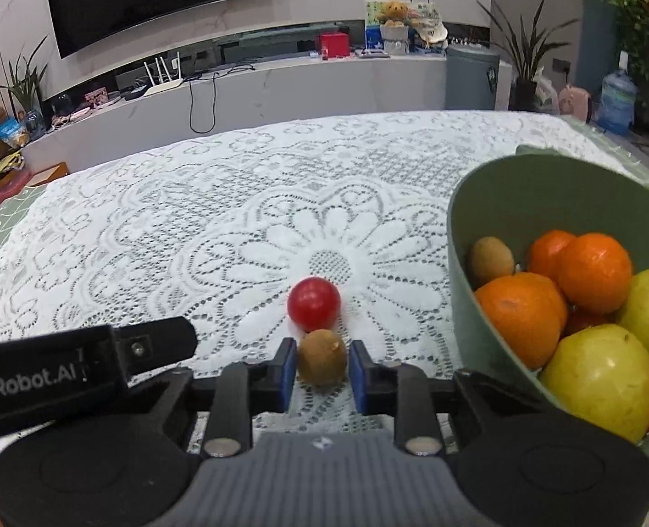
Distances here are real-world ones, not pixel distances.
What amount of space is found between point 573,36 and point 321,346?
257.6 cm

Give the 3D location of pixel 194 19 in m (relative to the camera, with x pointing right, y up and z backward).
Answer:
(-0.665, 1.251, -1.345)

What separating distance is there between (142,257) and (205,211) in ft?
0.25

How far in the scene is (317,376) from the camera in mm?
150

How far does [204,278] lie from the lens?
24.0 centimetres

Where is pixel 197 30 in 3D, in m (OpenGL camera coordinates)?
(-0.655, 1.205, -1.394)

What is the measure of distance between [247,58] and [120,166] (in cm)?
150.2

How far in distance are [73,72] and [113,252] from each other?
2.00 meters

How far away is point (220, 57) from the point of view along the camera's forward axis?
5.077ft

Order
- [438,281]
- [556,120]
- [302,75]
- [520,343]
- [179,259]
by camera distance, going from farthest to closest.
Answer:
[302,75]
[556,120]
[179,259]
[438,281]
[520,343]

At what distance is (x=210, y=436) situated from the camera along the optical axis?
0.06 meters

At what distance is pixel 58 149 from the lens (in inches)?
56.51

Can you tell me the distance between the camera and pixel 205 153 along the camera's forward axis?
0.42m

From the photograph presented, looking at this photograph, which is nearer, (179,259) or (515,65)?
(179,259)

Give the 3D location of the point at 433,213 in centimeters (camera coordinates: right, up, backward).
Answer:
(9.0, 4.1, -27.6)

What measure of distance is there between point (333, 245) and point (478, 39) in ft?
6.61

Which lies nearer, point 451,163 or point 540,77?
point 451,163

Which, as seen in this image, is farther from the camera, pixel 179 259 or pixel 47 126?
pixel 47 126

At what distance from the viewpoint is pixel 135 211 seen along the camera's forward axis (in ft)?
1.07

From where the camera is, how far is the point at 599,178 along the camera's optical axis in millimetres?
170

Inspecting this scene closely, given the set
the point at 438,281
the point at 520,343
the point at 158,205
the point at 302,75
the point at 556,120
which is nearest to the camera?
the point at 520,343

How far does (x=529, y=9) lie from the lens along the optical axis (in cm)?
131.7

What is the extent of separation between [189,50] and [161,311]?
1793 mm
